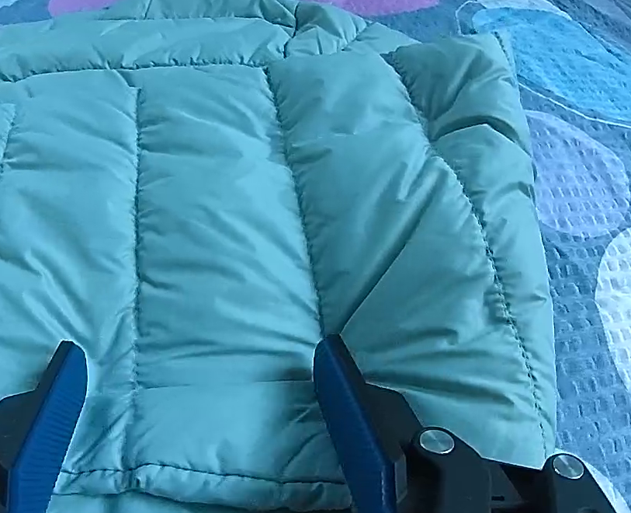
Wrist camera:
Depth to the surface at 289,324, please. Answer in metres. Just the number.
0.131
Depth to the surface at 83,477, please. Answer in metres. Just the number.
0.089
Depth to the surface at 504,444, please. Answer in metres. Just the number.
0.100
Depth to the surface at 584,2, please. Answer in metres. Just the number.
0.350
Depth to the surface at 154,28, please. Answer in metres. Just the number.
0.209
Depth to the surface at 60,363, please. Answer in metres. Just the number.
0.095
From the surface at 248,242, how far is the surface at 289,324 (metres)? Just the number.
0.028
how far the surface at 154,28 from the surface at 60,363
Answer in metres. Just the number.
0.181
